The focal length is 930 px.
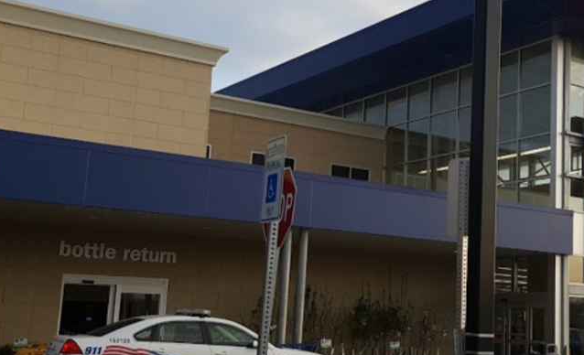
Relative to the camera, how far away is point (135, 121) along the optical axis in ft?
76.1

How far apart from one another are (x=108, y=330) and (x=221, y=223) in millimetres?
5520

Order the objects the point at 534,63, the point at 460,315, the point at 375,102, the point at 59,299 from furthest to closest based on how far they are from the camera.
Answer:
the point at 375,102 > the point at 534,63 > the point at 59,299 > the point at 460,315

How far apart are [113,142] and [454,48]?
36.5 feet

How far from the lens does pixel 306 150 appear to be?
29408 mm

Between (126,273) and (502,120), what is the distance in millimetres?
11704

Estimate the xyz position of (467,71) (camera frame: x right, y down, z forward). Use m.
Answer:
(5.57, -3.37, 29.29)

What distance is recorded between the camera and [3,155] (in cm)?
1760

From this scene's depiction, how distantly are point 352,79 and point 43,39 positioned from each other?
41.6 ft

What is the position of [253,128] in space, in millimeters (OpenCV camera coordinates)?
(-1164, -1497, 28731)

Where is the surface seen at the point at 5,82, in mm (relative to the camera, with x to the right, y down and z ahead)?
(-6497, -2165, 22023)

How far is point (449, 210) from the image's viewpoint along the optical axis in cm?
790

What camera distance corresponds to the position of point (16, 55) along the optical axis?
22167mm

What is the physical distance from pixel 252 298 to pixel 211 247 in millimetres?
1785

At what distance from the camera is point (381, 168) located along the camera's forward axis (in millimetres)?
30966

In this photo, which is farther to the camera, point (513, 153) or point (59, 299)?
point (513, 153)

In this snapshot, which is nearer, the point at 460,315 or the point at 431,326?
the point at 460,315

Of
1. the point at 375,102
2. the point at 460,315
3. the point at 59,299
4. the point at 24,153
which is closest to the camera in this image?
the point at 460,315

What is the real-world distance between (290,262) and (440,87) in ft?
32.1

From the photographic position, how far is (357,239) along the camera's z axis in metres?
23.6

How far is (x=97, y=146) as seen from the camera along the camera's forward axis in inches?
723

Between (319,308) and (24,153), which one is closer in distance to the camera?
(24,153)

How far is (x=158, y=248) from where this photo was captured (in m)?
23.5
